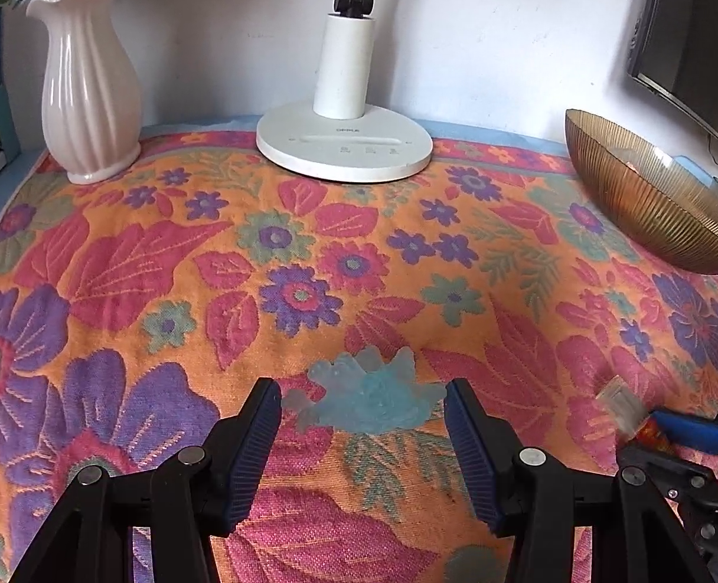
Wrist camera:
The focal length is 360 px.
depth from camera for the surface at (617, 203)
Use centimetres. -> ~24.9 cm
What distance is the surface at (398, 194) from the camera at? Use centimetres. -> ~25.9 cm
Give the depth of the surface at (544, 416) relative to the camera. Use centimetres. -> ~14.5 cm
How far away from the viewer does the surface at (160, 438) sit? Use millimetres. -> ~117 mm
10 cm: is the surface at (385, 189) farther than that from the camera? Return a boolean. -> true
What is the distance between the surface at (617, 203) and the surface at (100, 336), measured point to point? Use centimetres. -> ~37.5 cm
